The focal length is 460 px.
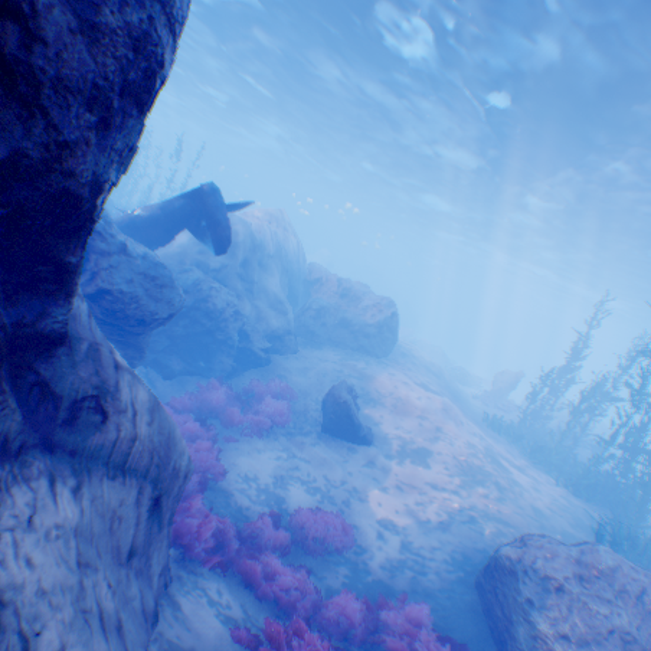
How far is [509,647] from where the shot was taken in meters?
8.00

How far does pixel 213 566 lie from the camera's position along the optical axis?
25.9ft

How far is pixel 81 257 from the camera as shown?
13.1 ft

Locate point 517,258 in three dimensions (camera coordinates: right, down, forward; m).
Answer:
(18.98, -6.55, 47.32)

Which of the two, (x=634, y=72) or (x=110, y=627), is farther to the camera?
(x=634, y=72)

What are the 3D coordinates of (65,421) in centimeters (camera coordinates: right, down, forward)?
(-267, 99, 454)

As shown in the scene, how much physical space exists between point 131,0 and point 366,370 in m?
16.6

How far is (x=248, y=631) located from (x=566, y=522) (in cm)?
1030

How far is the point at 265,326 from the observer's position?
715 inches

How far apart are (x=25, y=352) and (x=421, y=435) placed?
13.2m

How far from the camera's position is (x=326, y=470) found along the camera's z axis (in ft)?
42.1

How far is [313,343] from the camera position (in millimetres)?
20481

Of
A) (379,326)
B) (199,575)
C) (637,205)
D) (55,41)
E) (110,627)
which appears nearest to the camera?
(55,41)

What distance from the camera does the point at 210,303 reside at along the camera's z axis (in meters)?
15.3

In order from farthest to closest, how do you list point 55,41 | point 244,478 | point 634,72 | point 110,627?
point 634,72
point 244,478
point 110,627
point 55,41

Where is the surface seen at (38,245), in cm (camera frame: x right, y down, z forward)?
(-232, -64, 361)

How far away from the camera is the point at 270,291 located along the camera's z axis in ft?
63.8

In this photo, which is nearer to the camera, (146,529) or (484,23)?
(146,529)

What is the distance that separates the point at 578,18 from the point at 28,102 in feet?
51.6

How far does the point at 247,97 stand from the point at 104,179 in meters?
34.6

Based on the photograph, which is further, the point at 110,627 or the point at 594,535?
the point at 594,535

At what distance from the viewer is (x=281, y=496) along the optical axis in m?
11.4

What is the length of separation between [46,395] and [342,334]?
55.7ft
